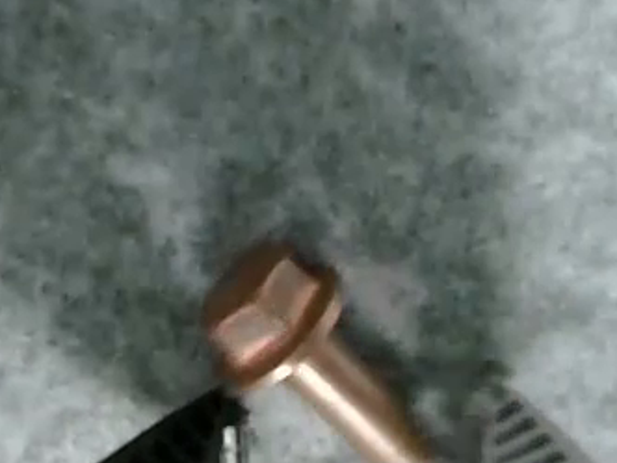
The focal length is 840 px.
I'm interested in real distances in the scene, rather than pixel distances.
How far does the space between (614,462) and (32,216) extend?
95 millimetres

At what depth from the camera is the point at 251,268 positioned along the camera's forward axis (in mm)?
113

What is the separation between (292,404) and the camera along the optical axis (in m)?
0.12

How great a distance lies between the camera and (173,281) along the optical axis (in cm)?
11.7

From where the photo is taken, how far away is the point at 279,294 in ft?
0.36

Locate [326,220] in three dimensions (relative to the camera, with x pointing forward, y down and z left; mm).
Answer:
(116, -2, -2)

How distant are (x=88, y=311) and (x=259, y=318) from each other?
0.03 meters

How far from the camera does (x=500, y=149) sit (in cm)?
11.7

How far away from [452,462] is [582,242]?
0.123 feet

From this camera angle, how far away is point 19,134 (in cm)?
11.0

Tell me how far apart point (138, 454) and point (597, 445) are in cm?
7.1

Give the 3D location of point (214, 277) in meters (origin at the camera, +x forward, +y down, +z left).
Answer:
(0.118, 0.007, 0.013)

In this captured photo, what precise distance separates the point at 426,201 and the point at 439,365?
0.03m

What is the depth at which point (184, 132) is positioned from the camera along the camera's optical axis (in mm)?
110

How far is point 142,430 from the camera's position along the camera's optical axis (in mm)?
122

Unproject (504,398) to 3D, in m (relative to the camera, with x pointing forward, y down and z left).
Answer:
(0.121, 0.024, -0.028)

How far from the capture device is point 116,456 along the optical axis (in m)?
0.11
